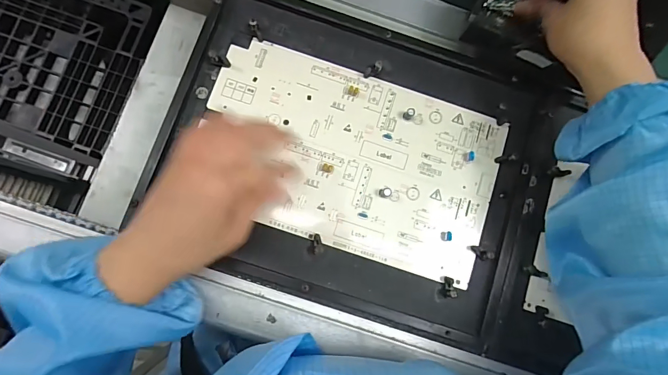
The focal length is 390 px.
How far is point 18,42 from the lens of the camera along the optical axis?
92.9cm

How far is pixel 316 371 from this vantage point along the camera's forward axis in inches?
9.83

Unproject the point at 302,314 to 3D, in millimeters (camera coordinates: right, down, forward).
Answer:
(-28, 114, 350)

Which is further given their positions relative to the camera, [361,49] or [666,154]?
[361,49]

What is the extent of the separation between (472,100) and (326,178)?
0.171m

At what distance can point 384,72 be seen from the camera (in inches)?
15.55

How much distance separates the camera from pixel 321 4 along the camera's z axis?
0.394 meters

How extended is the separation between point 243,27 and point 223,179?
18.6 cm

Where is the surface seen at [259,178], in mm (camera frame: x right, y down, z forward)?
(-58, -7, 302)

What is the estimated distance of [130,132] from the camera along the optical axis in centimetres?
47.7

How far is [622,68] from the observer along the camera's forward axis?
0.276 meters

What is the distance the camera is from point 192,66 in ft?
1.221

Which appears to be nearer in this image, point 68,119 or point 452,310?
point 452,310

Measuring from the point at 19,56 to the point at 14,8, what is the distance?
0.116 m

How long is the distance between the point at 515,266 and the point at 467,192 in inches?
3.26

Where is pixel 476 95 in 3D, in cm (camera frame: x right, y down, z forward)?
(14.6, -9.4, 40.0)

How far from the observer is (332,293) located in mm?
364

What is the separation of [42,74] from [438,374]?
1.107m

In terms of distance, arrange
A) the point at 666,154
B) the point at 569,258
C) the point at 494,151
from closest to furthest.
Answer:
the point at 666,154
the point at 569,258
the point at 494,151

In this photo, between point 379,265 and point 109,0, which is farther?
point 109,0

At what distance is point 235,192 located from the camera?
287mm

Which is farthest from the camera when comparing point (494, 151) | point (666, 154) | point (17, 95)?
point (17, 95)

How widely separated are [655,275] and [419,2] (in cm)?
31.6
